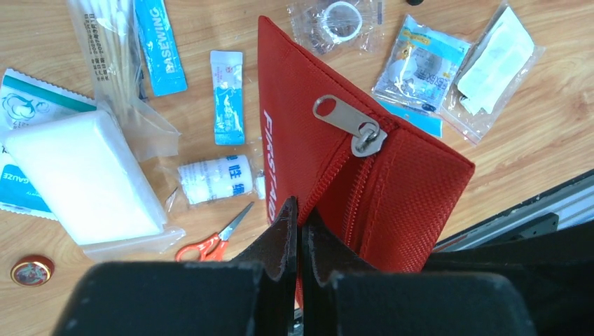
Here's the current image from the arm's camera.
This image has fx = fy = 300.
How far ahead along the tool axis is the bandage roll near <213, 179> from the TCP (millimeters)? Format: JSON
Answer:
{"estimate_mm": 63}
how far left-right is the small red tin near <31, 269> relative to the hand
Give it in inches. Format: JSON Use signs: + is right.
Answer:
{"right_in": -8.4}
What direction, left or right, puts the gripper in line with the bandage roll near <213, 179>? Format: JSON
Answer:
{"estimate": "left"}
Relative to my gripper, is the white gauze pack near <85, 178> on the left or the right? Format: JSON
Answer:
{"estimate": "left"}
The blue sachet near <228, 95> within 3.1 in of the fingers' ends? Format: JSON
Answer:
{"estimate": false}
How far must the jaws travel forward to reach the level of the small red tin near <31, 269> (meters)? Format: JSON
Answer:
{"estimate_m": 0.007}
